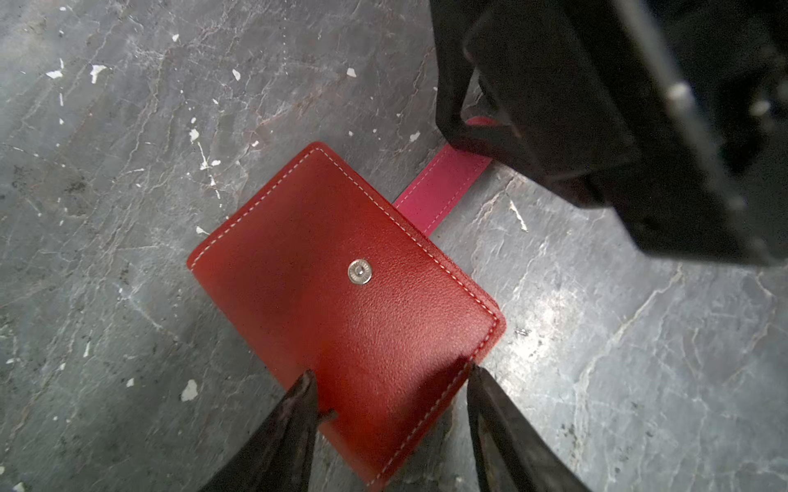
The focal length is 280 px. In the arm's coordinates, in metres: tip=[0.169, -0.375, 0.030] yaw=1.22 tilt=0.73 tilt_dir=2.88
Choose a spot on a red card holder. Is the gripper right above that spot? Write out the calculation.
Red card holder: pixel (390, 339)
Spot straight below the gripper: (391, 390)
Error right in the picture: about 0.000 m
Error up in the picture: about 0.016 m
Picture right, in the arm's axes = (cos(yaw), sin(yaw)) = (cos(1.22), sin(1.22)) = (0.344, 0.939)
Picture up, in the arm's axes = (-sin(yaw), cos(yaw)) = (-0.939, 0.344)
Move = error right * picture right + error up * picture up = 0.000 * (0.344, 0.939) + 0.016 * (-0.939, 0.344) = (-0.015, 0.006) m
Goal = tip + move = (0.169, -0.375) + (-0.015, 0.006) = (0.154, -0.369) m
Length of the move = sqrt((-0.015)^2 + 0.006^2) = 0.016 m
Lined up (within 0.02 m)? 0.016 < 0.02, so yes
